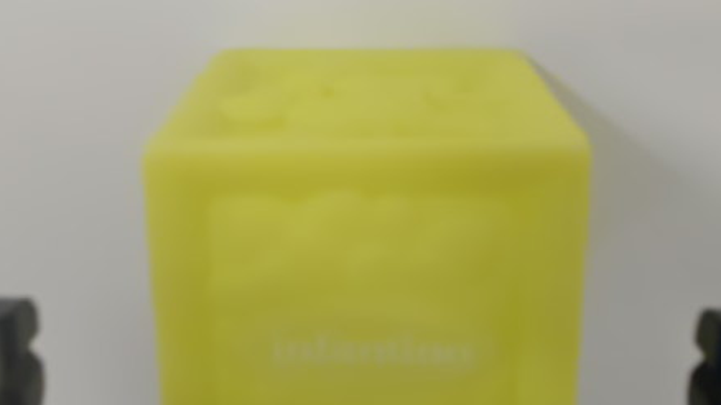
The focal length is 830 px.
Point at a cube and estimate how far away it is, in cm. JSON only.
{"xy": [369, 213], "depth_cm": 9.7}
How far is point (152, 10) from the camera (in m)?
0.144
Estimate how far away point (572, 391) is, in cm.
10.6
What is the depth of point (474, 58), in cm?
13.9
